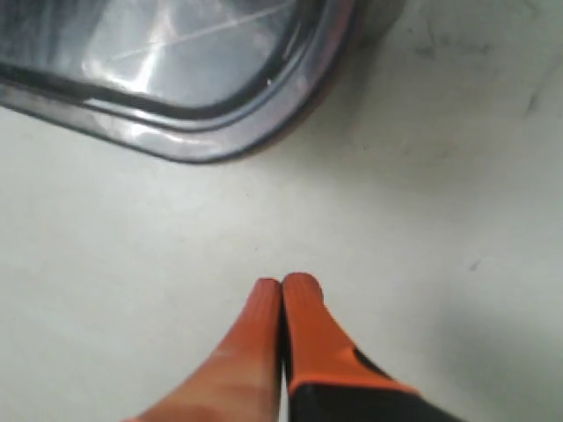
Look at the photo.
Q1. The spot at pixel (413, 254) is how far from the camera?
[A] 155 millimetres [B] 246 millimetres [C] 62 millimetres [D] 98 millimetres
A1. A

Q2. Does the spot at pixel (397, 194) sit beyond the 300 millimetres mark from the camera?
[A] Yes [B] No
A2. B

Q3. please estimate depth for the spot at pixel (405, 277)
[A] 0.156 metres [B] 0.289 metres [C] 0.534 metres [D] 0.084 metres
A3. A

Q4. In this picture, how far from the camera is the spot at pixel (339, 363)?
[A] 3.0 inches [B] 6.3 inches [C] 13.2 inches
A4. A

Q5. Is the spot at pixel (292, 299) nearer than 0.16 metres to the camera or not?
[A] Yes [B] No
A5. A

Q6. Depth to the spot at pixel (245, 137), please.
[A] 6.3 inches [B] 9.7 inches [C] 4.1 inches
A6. C

